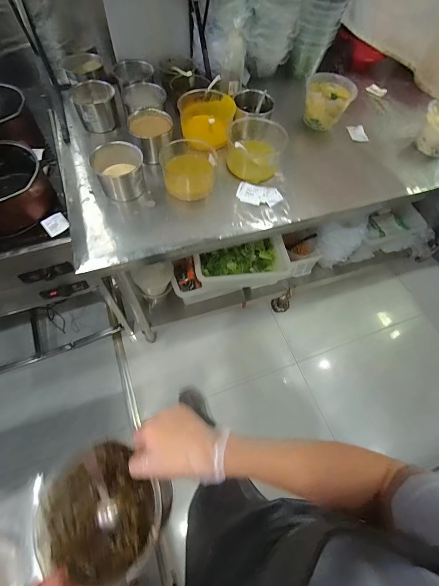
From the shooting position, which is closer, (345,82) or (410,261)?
(345,82)

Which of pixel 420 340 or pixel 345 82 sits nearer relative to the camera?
pixel 345 82

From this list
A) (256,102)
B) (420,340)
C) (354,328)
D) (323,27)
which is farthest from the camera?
(354,328)

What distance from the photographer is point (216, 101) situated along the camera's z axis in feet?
3.008

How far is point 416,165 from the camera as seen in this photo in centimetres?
103.2

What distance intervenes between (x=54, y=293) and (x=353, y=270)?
151.7cm

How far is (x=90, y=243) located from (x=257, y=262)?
2.339 feet

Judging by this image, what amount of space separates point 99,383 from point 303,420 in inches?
40.31

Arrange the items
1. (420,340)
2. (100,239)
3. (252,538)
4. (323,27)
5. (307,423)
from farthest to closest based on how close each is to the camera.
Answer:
(420,340) → (307,423) → (323,27) → (100,239) → (252,538)

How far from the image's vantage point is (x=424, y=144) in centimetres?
98.1

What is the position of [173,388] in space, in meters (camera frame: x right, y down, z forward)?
(-0.233, 0.487, 1.460)

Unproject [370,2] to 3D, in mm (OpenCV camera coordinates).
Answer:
(551, -1062, 1044)

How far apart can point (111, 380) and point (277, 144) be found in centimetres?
127.8

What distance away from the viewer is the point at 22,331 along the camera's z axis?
1358mm

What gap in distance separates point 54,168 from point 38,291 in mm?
394

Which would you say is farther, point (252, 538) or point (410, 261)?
point (410, 261)

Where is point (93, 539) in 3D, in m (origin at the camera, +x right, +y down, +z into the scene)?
(-0.148, 0.290, 0.337)

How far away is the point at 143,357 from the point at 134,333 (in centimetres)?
12.7

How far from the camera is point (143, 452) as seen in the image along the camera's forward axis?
33.1cm

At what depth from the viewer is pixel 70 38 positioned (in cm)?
101.7

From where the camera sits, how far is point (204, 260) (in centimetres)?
118.5

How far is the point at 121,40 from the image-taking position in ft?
3.356

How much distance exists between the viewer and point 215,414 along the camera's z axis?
4.838 feet
